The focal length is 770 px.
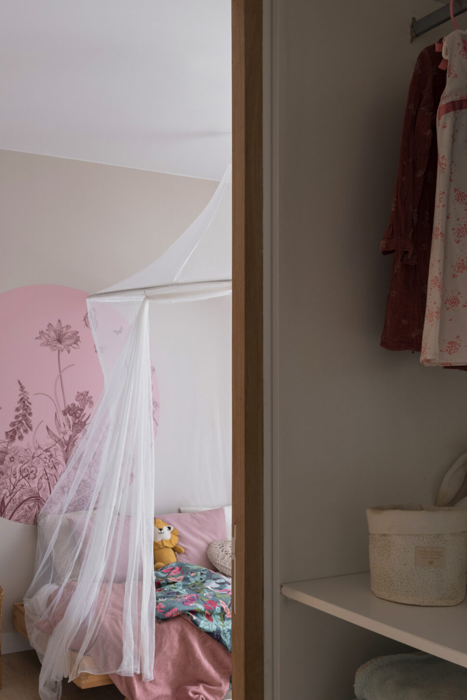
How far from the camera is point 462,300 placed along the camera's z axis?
1407mm

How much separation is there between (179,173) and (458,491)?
3.58 meters

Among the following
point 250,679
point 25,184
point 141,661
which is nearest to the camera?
point 250,679

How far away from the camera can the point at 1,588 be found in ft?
12.1

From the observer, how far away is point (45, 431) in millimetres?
4286

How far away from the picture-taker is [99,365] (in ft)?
14.9

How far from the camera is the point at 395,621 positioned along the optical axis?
120 centimetres

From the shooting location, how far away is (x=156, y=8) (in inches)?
112

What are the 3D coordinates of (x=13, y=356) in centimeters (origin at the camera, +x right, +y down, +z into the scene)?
(-122, 4, 423)

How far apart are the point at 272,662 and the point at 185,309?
3.51 metres

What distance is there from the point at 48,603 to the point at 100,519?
0.61 m

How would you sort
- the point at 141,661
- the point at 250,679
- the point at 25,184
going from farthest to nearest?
the point at 25,184 → the point at 141,661 → the point at 250,679

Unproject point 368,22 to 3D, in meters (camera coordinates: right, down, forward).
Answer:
(0.27, -0.65, 1.65)

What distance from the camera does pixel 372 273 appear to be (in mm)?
1617

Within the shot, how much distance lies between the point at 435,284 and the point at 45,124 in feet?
9.89

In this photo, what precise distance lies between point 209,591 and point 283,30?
2.75m

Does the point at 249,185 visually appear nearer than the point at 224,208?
Yes

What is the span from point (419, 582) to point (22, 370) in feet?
10.9

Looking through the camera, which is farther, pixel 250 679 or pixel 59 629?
pixel 59 629

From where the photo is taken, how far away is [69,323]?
174 inches

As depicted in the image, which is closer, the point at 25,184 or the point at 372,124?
the point at 372,124

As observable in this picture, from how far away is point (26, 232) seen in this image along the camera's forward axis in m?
4.34

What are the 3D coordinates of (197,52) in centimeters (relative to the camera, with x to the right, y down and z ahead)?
(-15, -118, 320)
